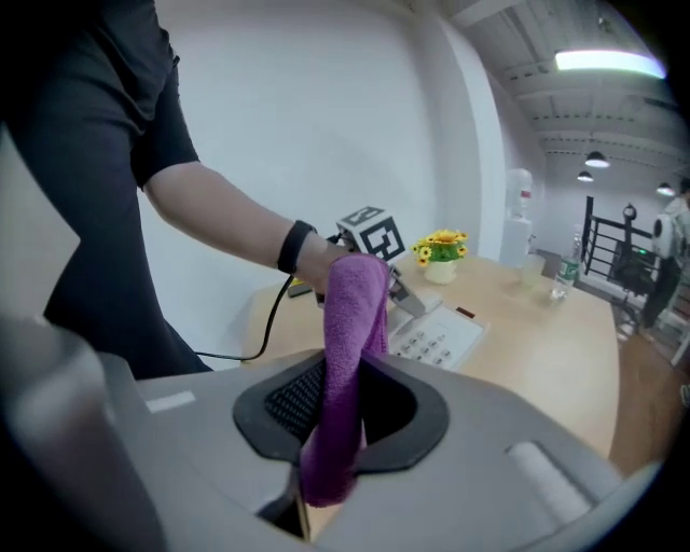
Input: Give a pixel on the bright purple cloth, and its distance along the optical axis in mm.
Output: column 347, row 356, 73 mm
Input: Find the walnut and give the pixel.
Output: I don't see the walnut anywhere in the frame.
